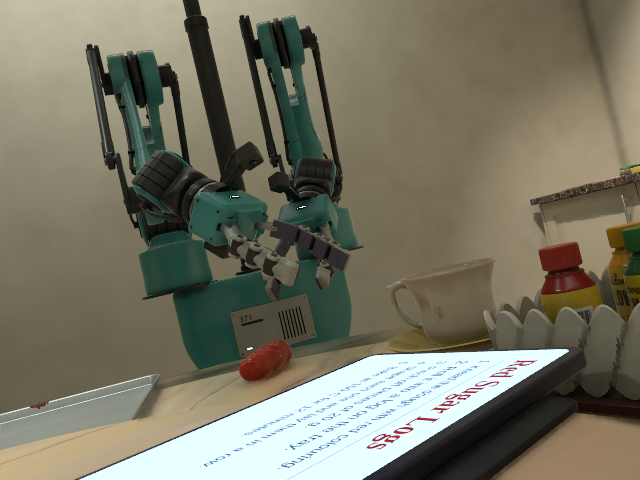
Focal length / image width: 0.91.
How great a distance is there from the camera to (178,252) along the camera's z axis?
1.258m

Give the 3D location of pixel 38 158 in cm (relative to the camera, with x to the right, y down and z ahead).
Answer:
(-114.9, -33.3, 238.2)

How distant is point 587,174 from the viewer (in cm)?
298.4

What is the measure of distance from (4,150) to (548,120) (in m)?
2.515

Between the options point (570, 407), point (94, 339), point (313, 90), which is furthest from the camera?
point (313, 90)

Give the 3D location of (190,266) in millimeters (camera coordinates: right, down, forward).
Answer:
(-281, 58, 1267)

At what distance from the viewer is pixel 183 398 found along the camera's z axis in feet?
2.168

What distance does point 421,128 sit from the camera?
2790 mm

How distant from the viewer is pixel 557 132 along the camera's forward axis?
2.963 meters

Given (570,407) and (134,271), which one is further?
(134,271)

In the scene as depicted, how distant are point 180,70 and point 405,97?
3.429ft

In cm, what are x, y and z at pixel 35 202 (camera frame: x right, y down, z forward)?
(-115.3, -15.2, 236.6)

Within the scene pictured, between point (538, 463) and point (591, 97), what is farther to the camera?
point (591, 97)

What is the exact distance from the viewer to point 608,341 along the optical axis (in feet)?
1.014

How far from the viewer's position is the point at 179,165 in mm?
743

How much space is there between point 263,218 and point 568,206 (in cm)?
226.7

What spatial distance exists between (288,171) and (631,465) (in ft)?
8.114

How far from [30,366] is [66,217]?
0.608m

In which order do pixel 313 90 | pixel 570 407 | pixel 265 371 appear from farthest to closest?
pixel 313 90, pixel 265 371, pixel 570 407

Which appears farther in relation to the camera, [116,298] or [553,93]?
[553,93]

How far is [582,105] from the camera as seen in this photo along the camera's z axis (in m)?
3.011

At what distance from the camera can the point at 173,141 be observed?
251.4 cm

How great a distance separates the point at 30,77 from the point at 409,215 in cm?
173.6
